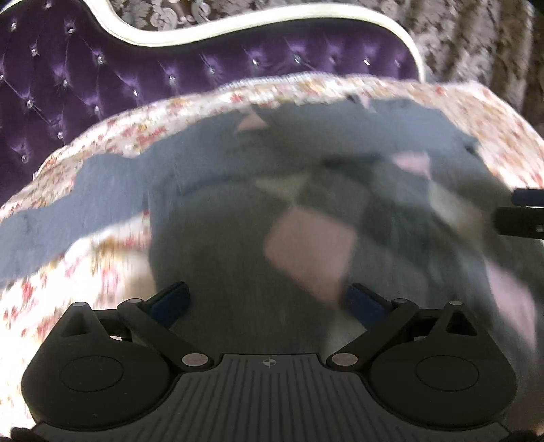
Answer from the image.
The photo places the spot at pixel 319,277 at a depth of 148 millimeters.
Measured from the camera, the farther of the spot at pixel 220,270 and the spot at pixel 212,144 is the spot at pixel 212,144.
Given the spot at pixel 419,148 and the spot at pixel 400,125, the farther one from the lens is the spot at pixel 400,125.
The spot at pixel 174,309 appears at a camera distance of 114 millimeters.
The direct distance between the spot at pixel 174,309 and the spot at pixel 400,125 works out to 329 millimeters.
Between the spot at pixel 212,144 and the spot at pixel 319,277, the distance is 196 millimeters.
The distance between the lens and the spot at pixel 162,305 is 103 millimeters.
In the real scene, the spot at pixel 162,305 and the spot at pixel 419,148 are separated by 290 millimeters, point to point.
